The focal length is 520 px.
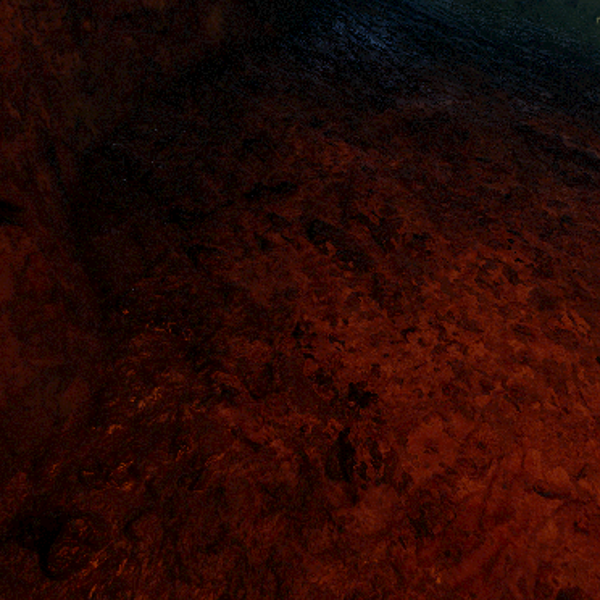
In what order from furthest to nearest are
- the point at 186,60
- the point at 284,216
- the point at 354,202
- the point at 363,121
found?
the point at 363,121, the point at 186,60, the point at 354,202, the point at 284,216

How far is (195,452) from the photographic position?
1348 millimetres

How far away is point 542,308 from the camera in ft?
6.32

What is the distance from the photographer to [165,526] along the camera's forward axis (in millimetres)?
1221

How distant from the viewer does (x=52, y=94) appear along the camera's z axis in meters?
1.73

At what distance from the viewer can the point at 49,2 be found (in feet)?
5.57

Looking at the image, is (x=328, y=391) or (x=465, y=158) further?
(x=465, y=158)

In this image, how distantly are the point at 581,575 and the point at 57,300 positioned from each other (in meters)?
1.50

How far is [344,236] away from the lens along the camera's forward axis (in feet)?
6.48

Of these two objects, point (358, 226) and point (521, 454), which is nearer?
point (521, 454)

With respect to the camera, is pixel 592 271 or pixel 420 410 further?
pixel 592 271

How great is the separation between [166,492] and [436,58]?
329 cm

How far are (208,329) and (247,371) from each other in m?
0.17

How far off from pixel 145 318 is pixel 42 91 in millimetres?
819

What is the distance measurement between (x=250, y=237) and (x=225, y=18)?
4.37ft

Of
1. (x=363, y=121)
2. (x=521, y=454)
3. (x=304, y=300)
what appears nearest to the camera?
(x=521, y=454)

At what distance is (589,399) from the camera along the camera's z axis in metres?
1.66

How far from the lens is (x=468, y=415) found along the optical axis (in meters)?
1.56

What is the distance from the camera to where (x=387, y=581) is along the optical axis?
1.24 metres

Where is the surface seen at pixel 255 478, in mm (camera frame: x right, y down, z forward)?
(-98, 432, 1331)

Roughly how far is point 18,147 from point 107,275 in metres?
0.41

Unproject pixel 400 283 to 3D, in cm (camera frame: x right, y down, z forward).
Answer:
(39, -7, 190)

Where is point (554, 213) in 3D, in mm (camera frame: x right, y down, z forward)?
(1221, -416, 2311)
